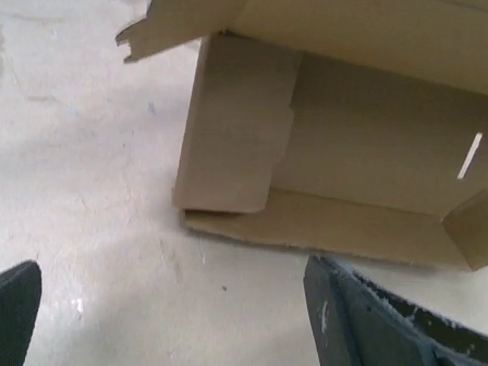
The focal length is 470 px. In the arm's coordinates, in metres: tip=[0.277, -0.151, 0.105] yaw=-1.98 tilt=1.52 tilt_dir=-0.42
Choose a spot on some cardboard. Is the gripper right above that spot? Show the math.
Cardboard: at (413, 46)
Where the gripper would land: (142, 361)
Gap right in the picture: about 0.077 m
Gap up in the picture: about 0.076 m
Picture right, in the arm's axes = (cos(yaw), sin(yaw)) = (cos(-1.98), sin(-1.98)) = (-0.398, -0.917)
Picture up, in the arm's axes = (-sin(yaw), cos(yaw)) = (0.917, -0.398)
Move = gap right * picture right + gap up * picture up = 0.077 * (-0.398, -0.917) + 0.076 * (0.917, -0.398) = (0.039, -0.101) m
Target = tip + move = (0.277, -0.151) + (0.039, -0.101) = (0.316, -0.252) m
Length of the move = sqrt(0.039^2 + (-0.101)^2) = 0.108 m
Lined up (within 0.02 m)? 0.108 >= 0.02, so no
